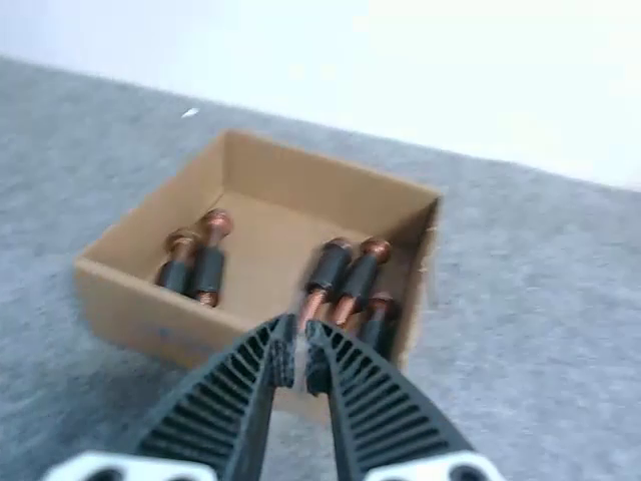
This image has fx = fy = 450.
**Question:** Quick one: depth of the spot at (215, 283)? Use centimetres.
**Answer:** Close to 25.6 centimetres.

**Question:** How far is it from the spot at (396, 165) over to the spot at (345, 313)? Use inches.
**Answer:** Close to 7.7 inches.

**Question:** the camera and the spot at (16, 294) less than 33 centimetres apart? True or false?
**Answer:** true

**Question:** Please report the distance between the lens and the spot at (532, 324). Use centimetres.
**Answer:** 28.8 centimetres or so.

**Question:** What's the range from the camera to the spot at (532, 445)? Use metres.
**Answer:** The spot at (532, 445) sits about 0.226 metres away.

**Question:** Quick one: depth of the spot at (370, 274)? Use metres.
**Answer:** Maybe 0.275 metres.

